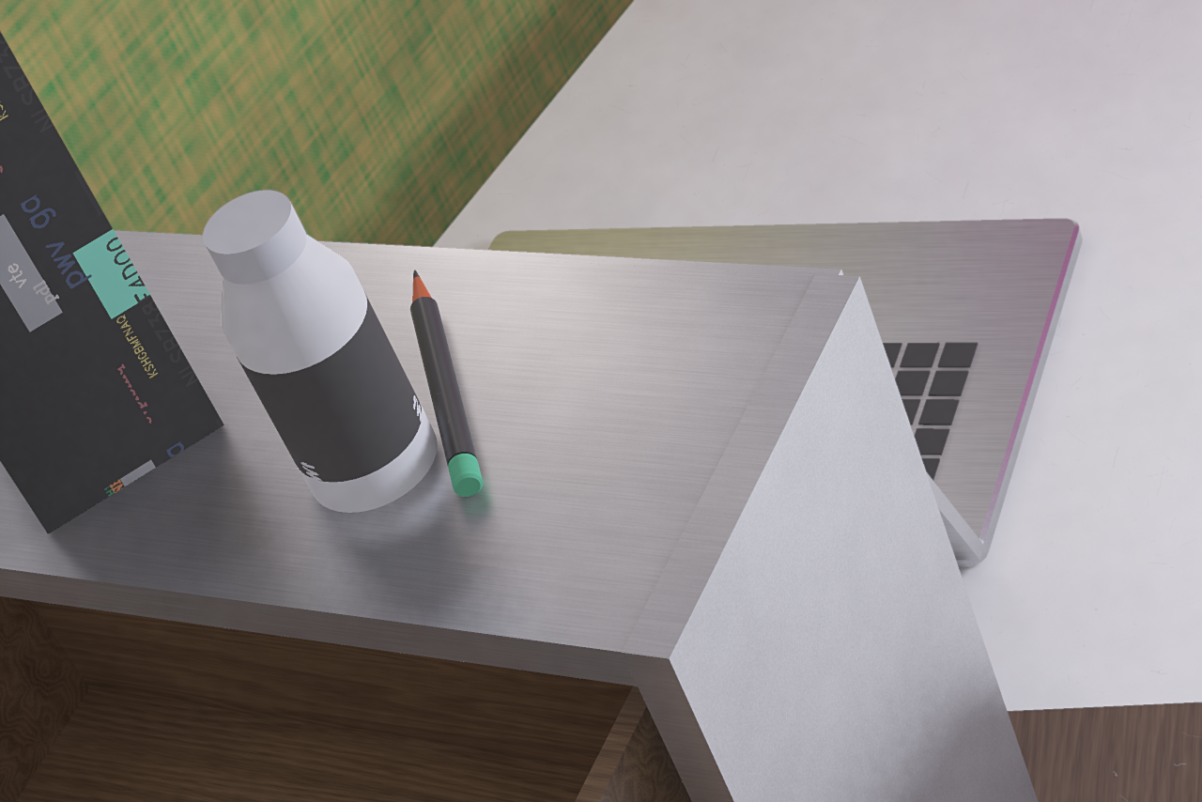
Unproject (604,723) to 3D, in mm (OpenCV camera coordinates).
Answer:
(1, 113, 964)

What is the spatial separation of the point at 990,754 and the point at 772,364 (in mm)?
234

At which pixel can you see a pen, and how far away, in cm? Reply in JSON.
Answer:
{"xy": [444, 392], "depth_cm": 93.6}

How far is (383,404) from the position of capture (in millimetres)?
900

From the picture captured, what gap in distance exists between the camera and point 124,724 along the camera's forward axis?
1.084 metres

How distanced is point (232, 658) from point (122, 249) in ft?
0.624

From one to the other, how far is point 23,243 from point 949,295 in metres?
0.562

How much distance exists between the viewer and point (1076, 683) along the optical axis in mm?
1154

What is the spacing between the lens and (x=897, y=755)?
38.73 inches

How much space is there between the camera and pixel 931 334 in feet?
4.331

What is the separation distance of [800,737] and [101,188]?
2.343 feet

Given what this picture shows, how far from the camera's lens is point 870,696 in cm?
96.0

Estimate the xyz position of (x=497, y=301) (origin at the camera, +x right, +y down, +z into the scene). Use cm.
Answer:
(-3.7, -3.5, 98.0)

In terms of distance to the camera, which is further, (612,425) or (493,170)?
(493,170)

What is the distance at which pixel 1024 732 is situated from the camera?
1143 millimetres

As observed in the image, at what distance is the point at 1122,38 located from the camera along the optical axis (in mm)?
1458

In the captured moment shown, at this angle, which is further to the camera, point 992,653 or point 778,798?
point 992,653

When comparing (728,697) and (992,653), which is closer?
(728,697)
